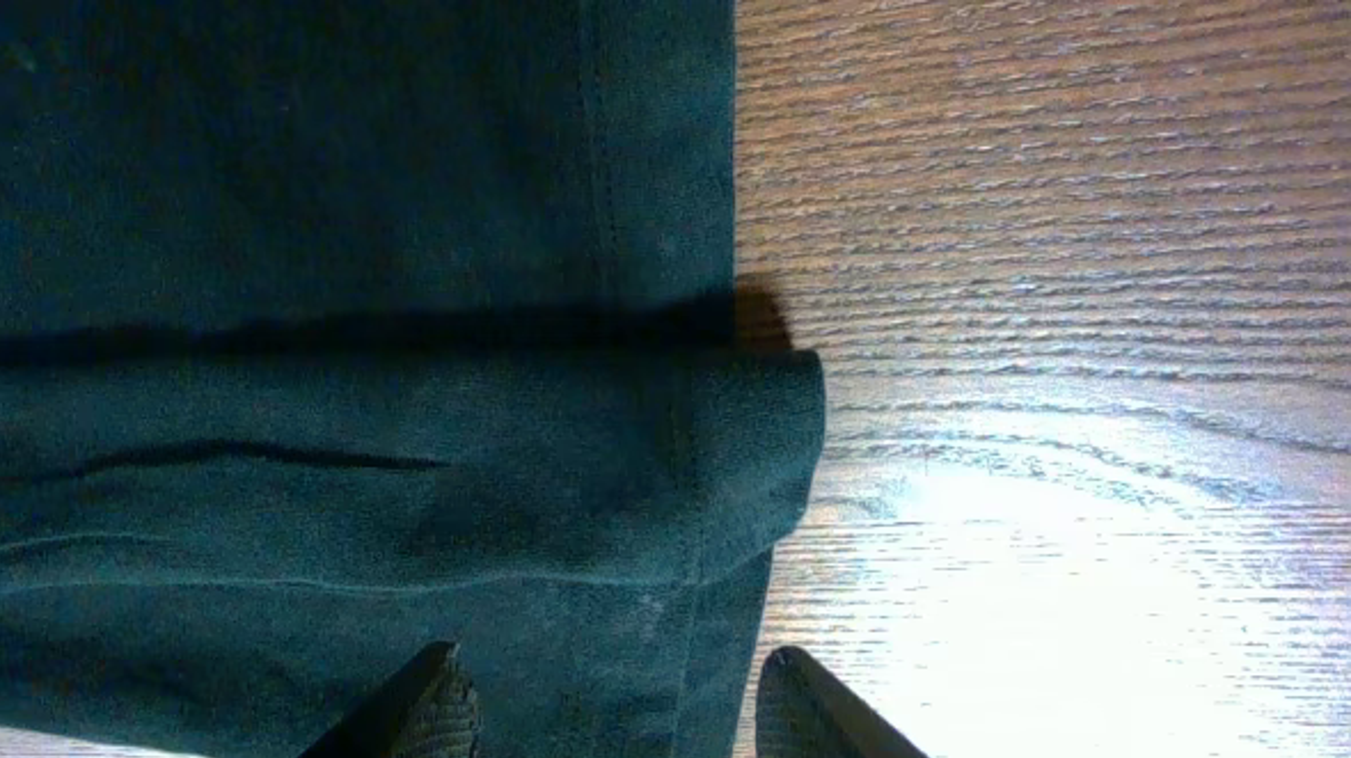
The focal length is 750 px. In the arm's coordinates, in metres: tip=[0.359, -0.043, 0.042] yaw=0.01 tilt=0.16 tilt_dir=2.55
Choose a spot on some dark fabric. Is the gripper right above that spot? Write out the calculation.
Dark fabric: at (330, 415)
Spot straight below the gripper: (643, 526)
Gap right in the picture ≈ -0.061 m
Gap up in the picture ≈ 0.017 m
Picture right, in the arm's axes = (cos(yaw), sin(yaw)) = (cos(0.01), sin(0.01)) = (1.000, 0.010)
Picture up, in the arm's axes = (-sin(yaw), cos(yaw)) = (-0.010, 1.000)
Move = gap right · picture right + gap up · picture up = -0.061 · (1.000, 0.010) + 0.017 · (-0.010, 1.000) = (-0.061, 0.016) m
Target = tip + move = (0.359, -0.043) + (-0.061, 0.016) = (0.298, -0.027) m
Distance to move = √((-0.061)² + 0.016²) = 0.063 m
Lined up (within 0.02 m)? 0.063 ≥ 0.02, so no
